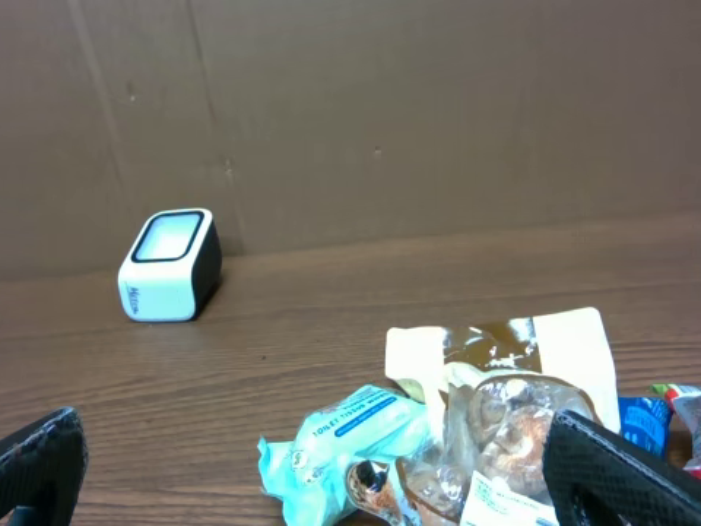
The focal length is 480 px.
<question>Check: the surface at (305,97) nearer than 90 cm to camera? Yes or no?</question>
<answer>yes</answer>
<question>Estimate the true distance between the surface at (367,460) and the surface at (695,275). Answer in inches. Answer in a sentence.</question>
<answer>Taking depth into account, the surface at (367,460) and the surface at (695,275) are 15.4 in apart.</answer>
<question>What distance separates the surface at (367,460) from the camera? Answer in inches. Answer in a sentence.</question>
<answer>The camera sees the surface at (367,460) at a depth of 10.8 in.</answer>
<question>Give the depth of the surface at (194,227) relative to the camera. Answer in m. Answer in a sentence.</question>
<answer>Measured from the camera, the surface at (194,227) is 0.533 m away.</answer>
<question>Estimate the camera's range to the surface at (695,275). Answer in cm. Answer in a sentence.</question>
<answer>The camera sees the surface at (695,275) at a depth of 47.6 cm.</answer>
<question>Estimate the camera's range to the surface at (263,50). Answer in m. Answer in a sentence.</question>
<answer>Along the camera's viewing axis, the surface at (263,50) is 0.545 m out.</answer>
